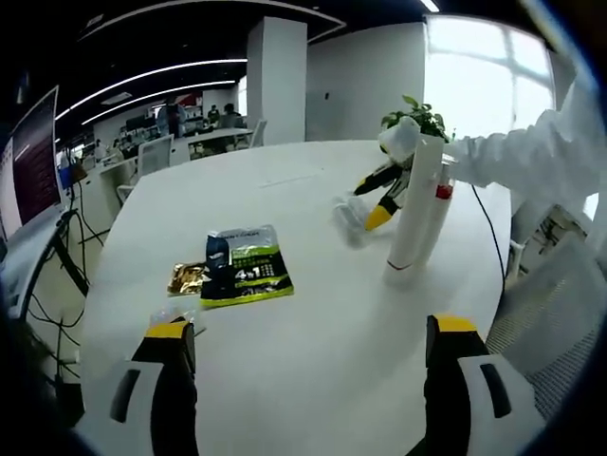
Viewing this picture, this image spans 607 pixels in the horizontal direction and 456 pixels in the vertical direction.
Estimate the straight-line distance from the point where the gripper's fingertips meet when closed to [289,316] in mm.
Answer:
98

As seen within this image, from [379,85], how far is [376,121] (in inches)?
22.67

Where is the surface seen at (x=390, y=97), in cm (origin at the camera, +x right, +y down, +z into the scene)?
(112.8, -180.5, 218.4)

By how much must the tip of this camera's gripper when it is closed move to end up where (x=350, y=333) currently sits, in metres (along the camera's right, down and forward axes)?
(0.047, 0.060, 0.065)

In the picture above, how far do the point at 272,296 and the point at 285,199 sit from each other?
274 mm

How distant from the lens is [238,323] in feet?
0.641

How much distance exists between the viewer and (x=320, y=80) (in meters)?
2.990

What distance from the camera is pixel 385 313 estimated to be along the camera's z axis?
0.684 ft

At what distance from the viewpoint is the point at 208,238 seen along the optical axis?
0.313 metres

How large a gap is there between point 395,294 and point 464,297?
115 millimetres

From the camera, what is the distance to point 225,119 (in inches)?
124.89

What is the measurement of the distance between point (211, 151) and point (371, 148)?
236.8 cm

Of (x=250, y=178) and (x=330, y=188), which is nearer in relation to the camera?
(x=330, y=188)

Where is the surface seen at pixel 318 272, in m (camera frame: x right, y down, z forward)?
(0.013, 0.059, 0.268)

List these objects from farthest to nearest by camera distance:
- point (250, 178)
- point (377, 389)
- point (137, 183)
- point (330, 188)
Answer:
point (137, 183), point (250, 178), point (330, 188), point (377, 389)

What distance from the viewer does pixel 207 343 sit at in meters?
0.169

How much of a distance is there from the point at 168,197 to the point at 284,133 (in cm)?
274.5

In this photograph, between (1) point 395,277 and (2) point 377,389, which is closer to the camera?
(2) point 377,389

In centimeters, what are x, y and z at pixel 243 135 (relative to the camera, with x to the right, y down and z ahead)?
(-80.9, -115.8, 223.0)

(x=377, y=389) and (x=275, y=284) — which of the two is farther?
(x=275, y=284)

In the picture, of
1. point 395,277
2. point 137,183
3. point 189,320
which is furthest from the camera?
point 137,183

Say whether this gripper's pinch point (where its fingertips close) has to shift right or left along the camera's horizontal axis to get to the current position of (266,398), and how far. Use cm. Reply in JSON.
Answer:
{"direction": "left", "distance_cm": 3.5}

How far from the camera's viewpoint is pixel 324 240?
327mm

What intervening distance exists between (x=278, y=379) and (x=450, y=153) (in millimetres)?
397

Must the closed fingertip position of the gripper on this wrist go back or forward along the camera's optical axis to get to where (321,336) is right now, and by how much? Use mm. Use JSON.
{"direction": "forward", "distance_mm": 63}

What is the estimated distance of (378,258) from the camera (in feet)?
0.956

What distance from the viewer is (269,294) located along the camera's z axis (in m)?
0.233
